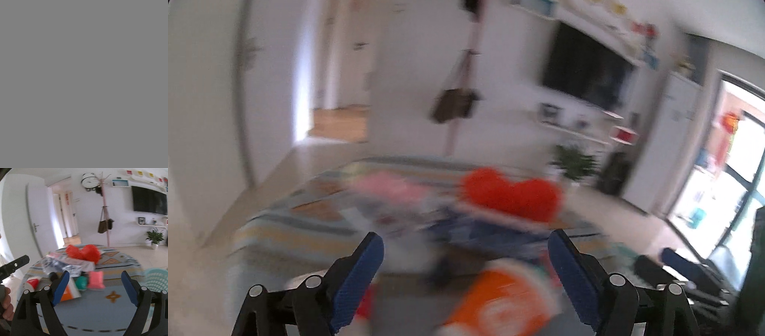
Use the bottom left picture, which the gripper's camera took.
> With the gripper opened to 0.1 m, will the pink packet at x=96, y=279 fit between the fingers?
Yes.
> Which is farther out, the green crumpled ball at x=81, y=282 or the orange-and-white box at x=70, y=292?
green crumpled ball
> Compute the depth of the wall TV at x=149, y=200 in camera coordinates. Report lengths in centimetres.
120.3
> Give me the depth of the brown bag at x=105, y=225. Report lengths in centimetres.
146.3
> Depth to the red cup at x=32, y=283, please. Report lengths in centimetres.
21.7
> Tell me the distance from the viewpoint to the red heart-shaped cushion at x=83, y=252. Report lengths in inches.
11.5
